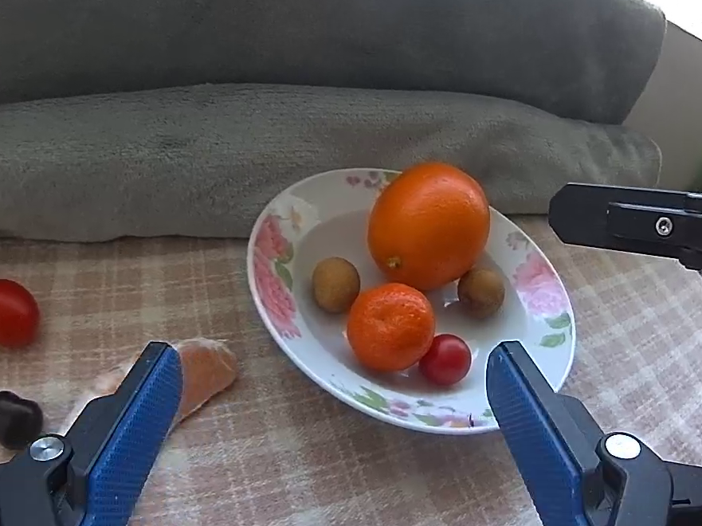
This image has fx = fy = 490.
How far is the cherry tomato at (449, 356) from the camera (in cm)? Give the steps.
Actual size ≈ 2.5 cm
Opposite edges: (433, 383), (460, 339)
Apparent size = √((460 - 433)² + (383 - 339)²) = 52 px
Depth = focal length · actual size / apparent size = 490 · 2.5 / 52 = 23.6 cm
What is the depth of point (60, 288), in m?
0.224
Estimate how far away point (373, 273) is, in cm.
27.2
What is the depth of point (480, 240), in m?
0.252
